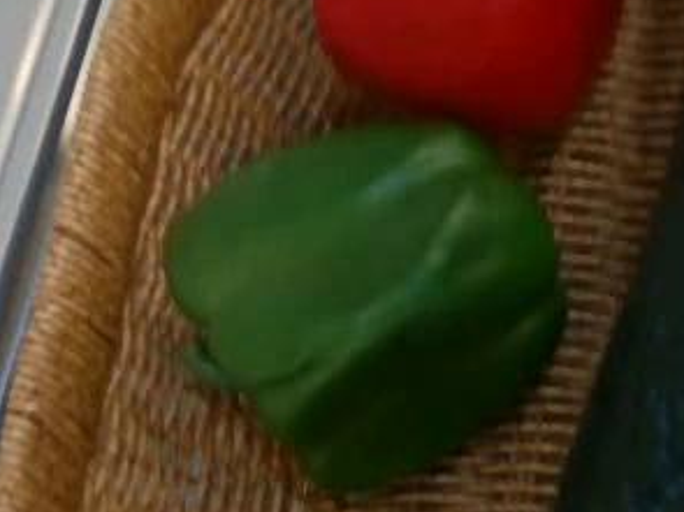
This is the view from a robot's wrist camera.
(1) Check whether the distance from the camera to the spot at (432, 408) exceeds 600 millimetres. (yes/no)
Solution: no
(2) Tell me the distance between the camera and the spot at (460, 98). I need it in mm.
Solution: approx. 327 millimetres
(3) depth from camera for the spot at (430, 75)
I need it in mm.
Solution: approx. 325 millimetres
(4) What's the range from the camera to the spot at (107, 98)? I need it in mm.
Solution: approx. 338 millimetres
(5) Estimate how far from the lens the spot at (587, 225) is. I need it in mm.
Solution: approx. 356 millimetres
